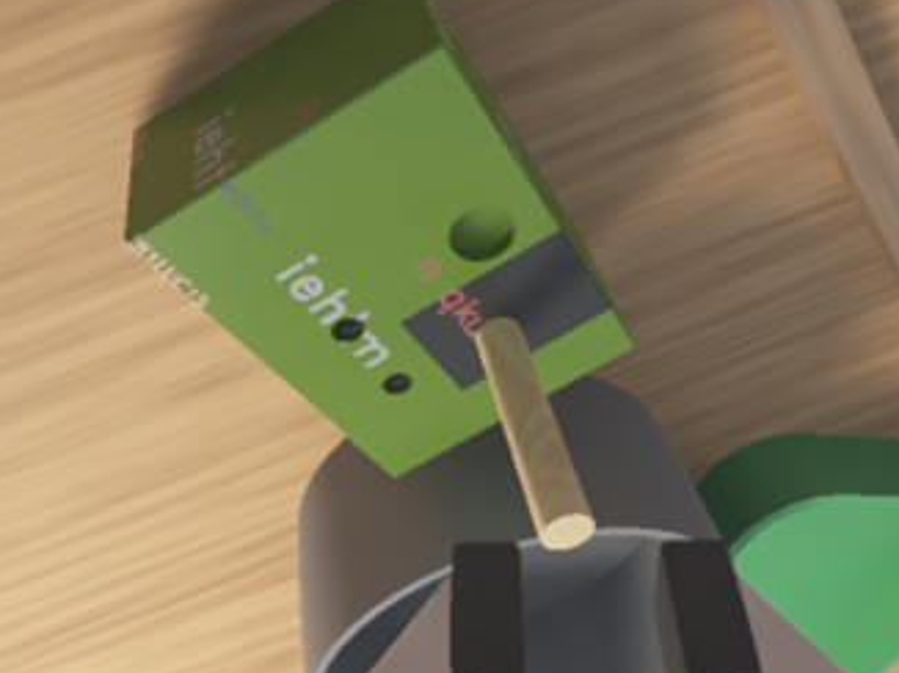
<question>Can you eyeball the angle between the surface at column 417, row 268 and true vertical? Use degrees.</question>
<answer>90</answer>
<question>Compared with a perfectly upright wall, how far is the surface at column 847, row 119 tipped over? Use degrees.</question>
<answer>90</answer>
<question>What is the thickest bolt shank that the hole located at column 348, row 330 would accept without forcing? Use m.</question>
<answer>0.006</answer>
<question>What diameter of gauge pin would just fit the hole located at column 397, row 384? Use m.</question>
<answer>0.006</answer>
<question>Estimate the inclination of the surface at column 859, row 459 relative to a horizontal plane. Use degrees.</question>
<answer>90</answer>
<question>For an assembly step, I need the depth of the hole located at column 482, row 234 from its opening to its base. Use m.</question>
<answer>0.004</answer>
